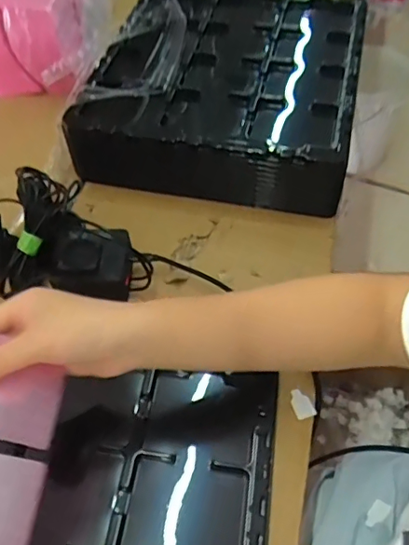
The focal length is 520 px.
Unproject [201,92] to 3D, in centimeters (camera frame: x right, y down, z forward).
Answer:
(-0.4, -24.0, 69.1)

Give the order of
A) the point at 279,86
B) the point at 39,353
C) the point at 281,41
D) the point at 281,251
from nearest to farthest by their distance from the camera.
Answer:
the point at 39,353 < the point at 281,251 < the point at 279,86 < the point at 281,41

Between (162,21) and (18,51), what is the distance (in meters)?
0.241

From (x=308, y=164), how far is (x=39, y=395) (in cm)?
37.0

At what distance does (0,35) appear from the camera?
79.1 centimetres

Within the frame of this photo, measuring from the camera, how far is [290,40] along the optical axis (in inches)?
31.21

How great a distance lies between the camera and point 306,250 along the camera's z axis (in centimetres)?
59.7

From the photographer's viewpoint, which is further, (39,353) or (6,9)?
(6,9)

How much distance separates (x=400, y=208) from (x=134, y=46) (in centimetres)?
119.3

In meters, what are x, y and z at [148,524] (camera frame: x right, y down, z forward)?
(-0.045, 0.203, 0.417)

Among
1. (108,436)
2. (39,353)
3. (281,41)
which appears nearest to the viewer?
(39,353)

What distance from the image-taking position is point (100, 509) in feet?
1.681

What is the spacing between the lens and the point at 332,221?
62.3 cm

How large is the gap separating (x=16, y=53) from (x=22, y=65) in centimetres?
1.9

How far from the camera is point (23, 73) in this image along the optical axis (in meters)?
0.824

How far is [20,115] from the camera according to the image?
2.629ft

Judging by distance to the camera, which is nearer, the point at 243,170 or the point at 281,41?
the point at 243,170

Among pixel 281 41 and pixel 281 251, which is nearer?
pixel 281 251

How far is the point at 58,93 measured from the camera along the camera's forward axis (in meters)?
0.830

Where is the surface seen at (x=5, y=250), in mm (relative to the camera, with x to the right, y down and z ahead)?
(-229, -26, 590)

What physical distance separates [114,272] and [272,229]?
7.86 inches

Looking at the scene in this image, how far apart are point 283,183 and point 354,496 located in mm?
343

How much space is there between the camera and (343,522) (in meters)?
0.516
